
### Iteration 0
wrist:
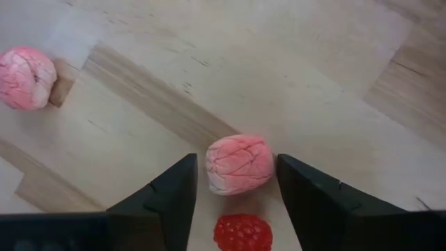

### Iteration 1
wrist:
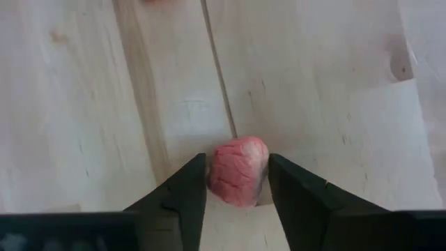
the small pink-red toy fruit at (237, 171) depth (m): 0.097
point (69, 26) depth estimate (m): 0.112

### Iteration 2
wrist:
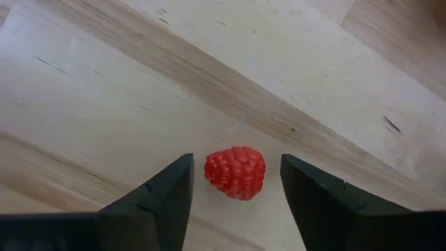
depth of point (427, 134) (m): 0.120
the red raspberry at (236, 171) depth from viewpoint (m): 0.100
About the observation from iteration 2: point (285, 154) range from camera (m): 0.110
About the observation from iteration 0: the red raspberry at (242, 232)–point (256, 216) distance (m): 0.010
